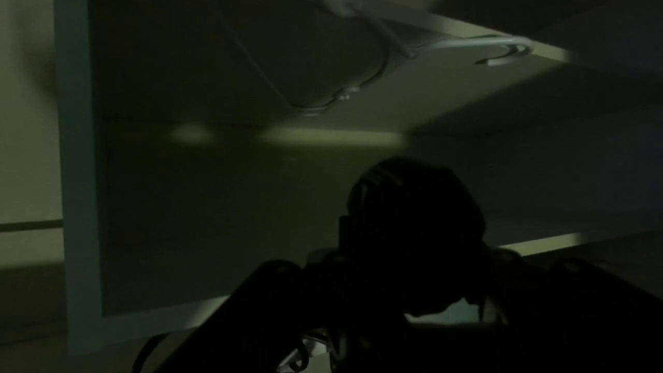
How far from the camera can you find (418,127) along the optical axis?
2.281 feet

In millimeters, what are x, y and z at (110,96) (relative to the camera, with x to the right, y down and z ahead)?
(-241, -99, 412)

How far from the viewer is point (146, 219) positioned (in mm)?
526

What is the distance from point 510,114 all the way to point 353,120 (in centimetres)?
25.9

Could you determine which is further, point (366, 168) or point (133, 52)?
point (366, 168)

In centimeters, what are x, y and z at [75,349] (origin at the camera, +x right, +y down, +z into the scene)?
(-11.4, 7.2, 16.9)

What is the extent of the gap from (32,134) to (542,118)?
0.767 m

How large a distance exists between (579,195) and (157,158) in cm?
68.9

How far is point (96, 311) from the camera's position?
17.3 centimetres

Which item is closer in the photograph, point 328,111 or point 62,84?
point 62,84

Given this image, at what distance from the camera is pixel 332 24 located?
0.862 feet

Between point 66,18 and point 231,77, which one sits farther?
point 231,77

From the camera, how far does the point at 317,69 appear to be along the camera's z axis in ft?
1.178

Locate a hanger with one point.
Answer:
[465, 43]

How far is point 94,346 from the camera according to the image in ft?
0.564

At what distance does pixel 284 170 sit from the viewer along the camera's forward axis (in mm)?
634

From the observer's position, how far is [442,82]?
42.0 centimetres

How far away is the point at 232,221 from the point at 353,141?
263mm
